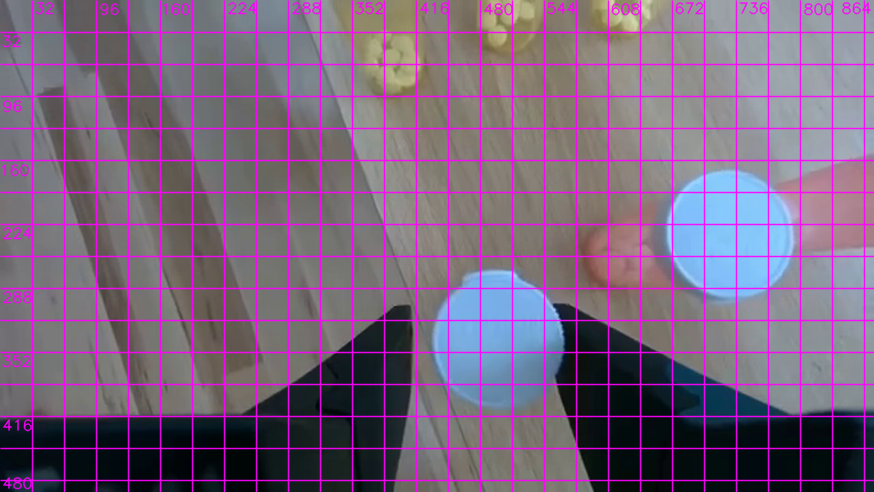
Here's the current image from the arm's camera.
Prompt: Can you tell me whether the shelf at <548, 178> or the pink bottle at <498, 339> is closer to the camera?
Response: the pink bottle

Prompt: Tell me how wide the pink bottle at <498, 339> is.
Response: ~26 mm

